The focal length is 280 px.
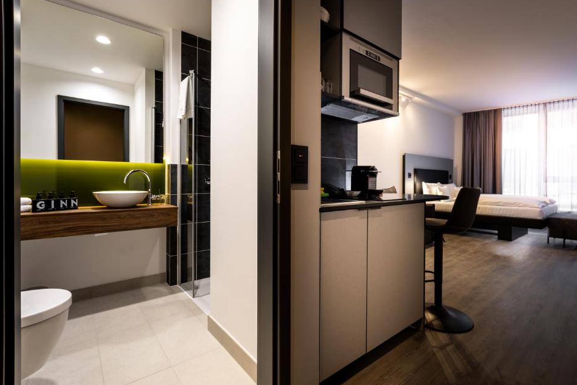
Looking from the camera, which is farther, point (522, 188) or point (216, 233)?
point (522, 188)

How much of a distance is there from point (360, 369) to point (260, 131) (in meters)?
1.39

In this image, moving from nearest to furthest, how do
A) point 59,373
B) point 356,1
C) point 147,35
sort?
point 59,373 < point 356,1 < point 147,35

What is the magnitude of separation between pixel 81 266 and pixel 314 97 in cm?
260

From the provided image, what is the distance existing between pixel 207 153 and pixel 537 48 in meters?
4.44

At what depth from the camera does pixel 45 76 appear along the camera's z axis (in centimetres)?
238

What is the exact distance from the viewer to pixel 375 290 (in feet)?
5.17

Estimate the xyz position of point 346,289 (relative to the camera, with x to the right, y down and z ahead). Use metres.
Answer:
(0.30, 0.49, 1.43)

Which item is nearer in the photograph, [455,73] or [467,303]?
[467,303]

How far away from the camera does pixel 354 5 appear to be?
1862mm

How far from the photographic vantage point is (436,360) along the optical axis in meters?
1.60

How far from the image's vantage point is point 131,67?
111 inches

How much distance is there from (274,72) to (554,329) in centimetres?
253

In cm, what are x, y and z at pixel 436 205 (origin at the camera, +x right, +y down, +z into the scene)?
(304, 26, 571)

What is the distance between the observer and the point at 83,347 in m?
1.83

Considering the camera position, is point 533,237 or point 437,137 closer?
point 533,237

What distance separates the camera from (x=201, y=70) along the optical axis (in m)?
3.03

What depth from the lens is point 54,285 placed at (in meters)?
2.44

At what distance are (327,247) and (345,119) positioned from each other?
1.57 metres

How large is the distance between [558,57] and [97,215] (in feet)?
19.5

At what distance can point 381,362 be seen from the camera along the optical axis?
160 centimetres

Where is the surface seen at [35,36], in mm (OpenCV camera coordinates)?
(-2043, -1259, 2348)

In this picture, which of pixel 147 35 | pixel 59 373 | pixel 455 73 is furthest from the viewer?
pixel 455 73
